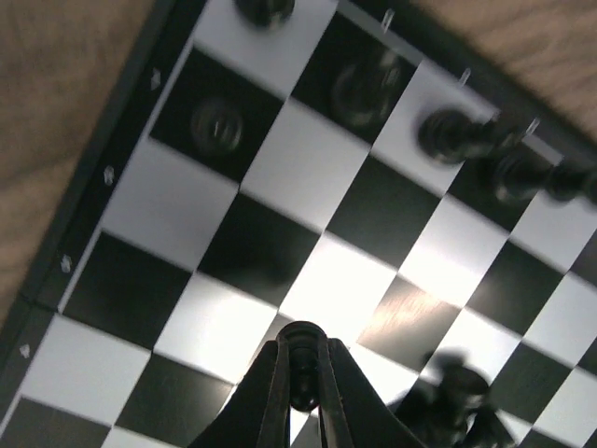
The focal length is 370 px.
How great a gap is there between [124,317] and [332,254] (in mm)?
73

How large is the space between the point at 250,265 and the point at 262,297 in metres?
0.012

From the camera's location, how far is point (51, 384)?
0.122m

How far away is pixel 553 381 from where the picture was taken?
0.154 metres

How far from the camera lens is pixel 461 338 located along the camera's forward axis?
5.58 inches

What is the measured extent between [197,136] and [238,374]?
83 millimetres

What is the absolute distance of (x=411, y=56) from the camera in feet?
0.381

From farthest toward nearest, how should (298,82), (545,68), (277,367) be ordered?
(545,68), (298,82), (277,367)

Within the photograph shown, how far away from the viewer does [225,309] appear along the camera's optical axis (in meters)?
0.125

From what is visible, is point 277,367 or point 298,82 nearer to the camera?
point 277,367

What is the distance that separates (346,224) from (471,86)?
0.062 metres

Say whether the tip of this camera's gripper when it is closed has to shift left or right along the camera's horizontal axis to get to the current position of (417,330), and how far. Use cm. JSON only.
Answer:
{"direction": "right", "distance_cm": 4.3}

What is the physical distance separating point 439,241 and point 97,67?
0.131 m

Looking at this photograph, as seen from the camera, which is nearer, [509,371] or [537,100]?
[537,100]

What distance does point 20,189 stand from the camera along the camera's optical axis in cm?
12.3

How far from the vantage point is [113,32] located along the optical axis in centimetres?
11.7

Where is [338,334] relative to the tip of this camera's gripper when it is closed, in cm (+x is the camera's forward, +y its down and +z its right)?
(3.8, 0.5, 1.3)

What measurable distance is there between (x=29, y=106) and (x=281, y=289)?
0.102 m

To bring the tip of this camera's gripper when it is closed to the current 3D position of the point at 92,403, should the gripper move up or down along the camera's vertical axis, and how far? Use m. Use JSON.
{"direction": "down", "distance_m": 0.027}

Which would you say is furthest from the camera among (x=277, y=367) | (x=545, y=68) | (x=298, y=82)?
(x=545, y=68)

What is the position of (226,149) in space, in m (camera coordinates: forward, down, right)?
(0.110, -0.023, -0.023)

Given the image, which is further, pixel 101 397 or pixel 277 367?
pixel 101 397

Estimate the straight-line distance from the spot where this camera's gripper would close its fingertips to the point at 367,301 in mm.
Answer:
45

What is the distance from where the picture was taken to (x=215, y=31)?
0.106 m

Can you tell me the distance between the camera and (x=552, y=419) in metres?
0.159

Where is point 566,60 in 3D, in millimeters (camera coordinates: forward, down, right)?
(141, -65, 103)

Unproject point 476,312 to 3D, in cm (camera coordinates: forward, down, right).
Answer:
(14.0, 3.3, 6.7)
